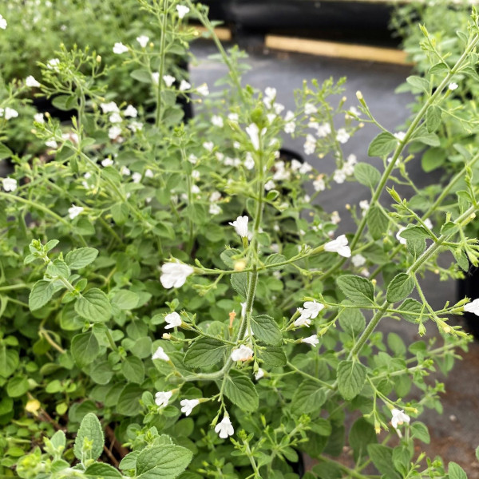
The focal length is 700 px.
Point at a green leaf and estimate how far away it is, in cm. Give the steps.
Position in the image: (90, 435)
Endpoints: (84, 462), (93, 413)
Apparent size = √((93 - 84)² + (462 - 413)²) = 50 px
Actual size ≈ 1.8 cm
Depth = focal length · actual size / apparent size = 700 · 1.8 / 50 = 25.2 cm
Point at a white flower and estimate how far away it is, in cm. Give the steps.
Position in the image: (175, 274)
Endpoints: (160, 280), (191, 267)
Apparent size = √((191 - 160)² + (280 - 267)²) = 34 px
Actual size ≈ 1.2 cm
Depth = focal length · actual size / apparent size = 700 · 1.2 / 34 = 24.7 cm
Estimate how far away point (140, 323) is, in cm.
36.8
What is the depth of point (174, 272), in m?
0.242
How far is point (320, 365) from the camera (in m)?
0.368
